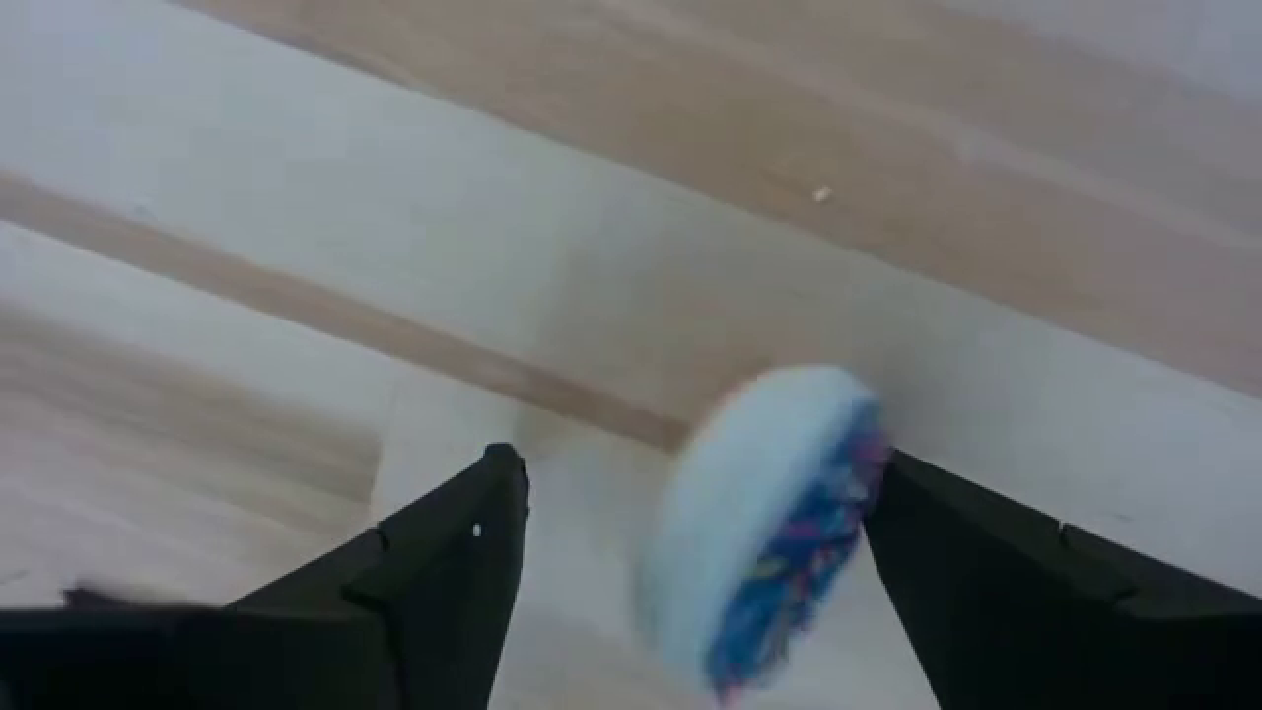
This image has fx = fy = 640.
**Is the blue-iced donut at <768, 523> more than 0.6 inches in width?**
Yes

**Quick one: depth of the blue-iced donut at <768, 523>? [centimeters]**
9.5 centimeters

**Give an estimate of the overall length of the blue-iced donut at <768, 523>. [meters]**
0.054 meters

